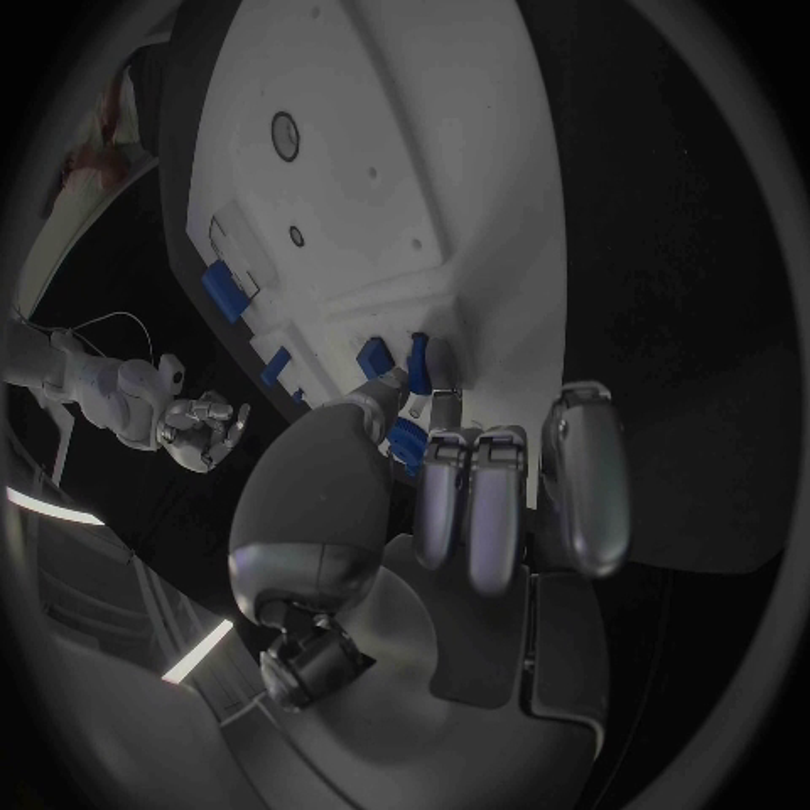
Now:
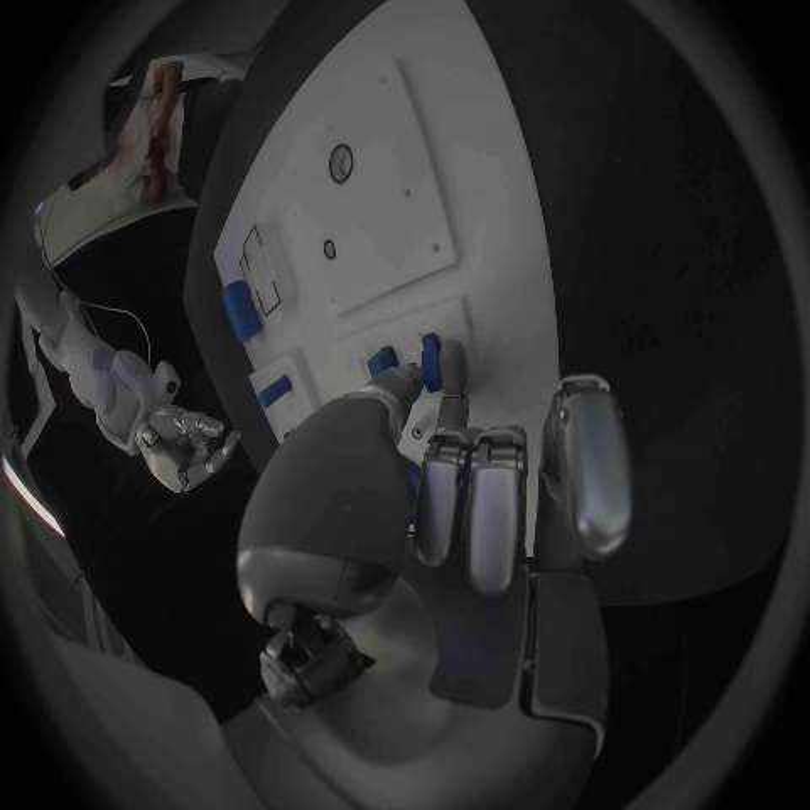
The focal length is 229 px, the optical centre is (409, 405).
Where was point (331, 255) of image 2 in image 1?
[299, 242]
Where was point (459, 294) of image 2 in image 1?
[451, 291]
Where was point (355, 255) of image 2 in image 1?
[325, 245]
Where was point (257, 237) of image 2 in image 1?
[219, 227]
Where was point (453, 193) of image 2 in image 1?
[435, 166]
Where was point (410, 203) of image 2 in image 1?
[379, 187]
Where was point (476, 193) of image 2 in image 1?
[468, 168]
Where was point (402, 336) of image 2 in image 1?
[391, 329]
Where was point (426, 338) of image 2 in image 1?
[415, 336]
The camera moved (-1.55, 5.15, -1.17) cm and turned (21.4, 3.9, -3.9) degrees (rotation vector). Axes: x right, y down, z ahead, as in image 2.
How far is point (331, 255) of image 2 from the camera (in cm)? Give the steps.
In image 1: (299, 242)
Lens distortion: too large to triangulate
Depth by eye ≈ 14.9 cm
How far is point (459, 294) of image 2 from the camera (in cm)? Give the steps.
In image 1: (451, 291)
Lens distortion: too large to triangulate
Depth by eye ≈ 13.0 cm
